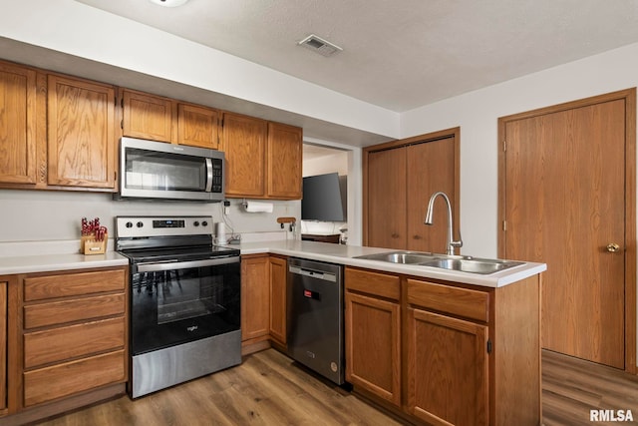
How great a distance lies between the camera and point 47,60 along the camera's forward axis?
79.3 inches

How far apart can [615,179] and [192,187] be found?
330cm

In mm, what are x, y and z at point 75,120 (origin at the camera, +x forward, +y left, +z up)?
(2234, 1641, 624)

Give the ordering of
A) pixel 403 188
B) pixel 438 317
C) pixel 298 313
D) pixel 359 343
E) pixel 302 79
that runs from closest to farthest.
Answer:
pixel 438 317, pixel 359 343, pixel 298 313, pixel 302 79, pixel 403 188

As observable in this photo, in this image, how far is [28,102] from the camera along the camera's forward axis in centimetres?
207

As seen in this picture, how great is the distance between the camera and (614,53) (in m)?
2.51

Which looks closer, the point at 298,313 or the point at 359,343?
the point at 359,343

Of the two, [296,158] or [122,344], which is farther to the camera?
[296,158]

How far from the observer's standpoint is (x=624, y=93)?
2.47 metres

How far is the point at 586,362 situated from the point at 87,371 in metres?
3.57

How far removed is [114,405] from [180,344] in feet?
1.58

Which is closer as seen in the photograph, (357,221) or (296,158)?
(296,158)

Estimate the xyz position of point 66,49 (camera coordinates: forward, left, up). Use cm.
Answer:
(191, 146, 94)

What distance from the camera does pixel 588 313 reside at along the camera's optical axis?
265 centimetres

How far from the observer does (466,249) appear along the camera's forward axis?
11.1ft

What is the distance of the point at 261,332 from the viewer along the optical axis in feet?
9.16

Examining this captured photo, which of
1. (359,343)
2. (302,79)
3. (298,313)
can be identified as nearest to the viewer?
(359,343)

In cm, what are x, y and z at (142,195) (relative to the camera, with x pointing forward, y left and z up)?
(245, 131, 13)

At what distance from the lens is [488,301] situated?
146 cm

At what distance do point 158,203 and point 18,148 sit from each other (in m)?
0.97

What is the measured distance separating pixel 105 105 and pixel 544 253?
370 cm

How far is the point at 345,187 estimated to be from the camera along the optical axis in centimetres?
595

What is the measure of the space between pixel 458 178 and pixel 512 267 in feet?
6.34
